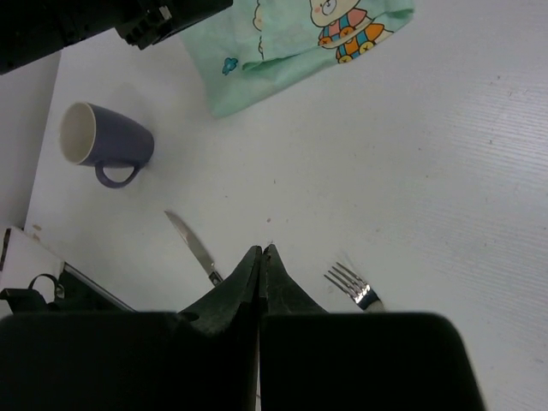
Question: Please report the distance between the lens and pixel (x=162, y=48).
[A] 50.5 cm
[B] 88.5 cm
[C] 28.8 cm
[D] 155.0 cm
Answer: [A]

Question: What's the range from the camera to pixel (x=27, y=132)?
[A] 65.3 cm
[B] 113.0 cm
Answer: [A]

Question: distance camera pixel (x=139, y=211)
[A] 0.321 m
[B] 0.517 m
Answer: [B]

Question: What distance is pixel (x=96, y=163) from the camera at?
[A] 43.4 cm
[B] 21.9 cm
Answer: [A]

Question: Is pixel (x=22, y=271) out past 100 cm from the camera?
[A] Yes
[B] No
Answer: [B]

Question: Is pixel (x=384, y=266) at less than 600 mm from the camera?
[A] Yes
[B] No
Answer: [A]

